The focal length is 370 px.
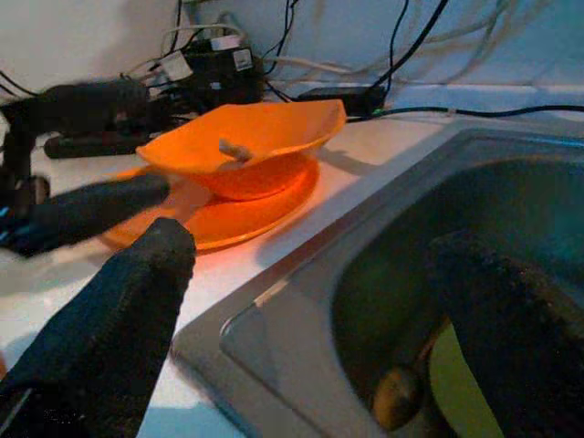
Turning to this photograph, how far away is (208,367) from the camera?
7.47 inches

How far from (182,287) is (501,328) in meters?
0.07

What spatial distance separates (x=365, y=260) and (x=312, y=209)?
0.251 feet

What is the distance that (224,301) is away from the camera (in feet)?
0.77

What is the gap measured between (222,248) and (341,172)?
0.537 feet

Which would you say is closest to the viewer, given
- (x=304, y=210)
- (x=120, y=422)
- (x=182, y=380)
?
(x=120, y=422)

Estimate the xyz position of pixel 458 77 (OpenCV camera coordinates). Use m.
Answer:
(0.221, -0.178, 0.479)

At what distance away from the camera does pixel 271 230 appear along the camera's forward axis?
30.7 centimetres

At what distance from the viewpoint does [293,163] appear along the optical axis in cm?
30.9

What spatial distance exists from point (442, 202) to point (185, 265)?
1.013 ft

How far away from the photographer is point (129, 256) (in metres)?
0.07

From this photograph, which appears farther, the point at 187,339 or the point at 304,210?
the point at 304,210

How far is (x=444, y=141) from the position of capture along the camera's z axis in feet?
1.39

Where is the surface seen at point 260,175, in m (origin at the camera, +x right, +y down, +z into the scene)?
(-0.026, -0.030, 0.305)

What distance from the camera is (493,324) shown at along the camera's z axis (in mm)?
75

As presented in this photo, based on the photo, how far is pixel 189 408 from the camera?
0.17m

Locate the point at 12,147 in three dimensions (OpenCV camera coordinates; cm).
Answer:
(-15.1, -3.5, 19.6)

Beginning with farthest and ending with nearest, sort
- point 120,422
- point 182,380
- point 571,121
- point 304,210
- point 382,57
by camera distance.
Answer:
point 382,57
point 571,121
point 304,210
point 182,380
point 120,422

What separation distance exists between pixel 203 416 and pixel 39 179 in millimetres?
156

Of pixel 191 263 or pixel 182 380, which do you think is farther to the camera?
pixel 182 380

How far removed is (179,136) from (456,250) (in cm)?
36.7

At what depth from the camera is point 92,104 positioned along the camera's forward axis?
200mm

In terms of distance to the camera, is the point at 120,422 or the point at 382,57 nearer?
the point at 120,422
